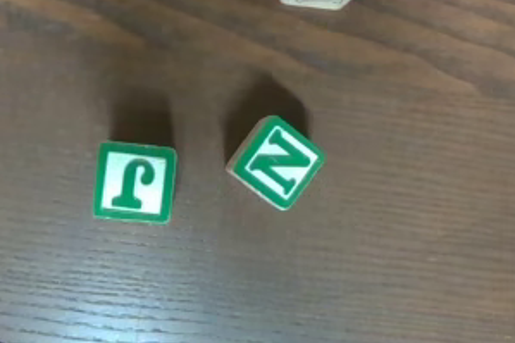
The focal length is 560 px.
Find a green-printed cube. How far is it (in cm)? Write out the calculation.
Pixel: (278, 161)
Edge pixels: (246, 139), (307, 184)
Span in pixels = √((307 − 246)² + (184 − 139)²) = 76 px
Physical span ≈ 3.1 cm
Distance from the camera = focal length × physical span ÷ span in pixels = 560 × 3.1 ÷ 76 = 22.8 cm
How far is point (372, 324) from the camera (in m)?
0.271
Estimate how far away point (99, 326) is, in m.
0.250
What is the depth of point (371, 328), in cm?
27.1
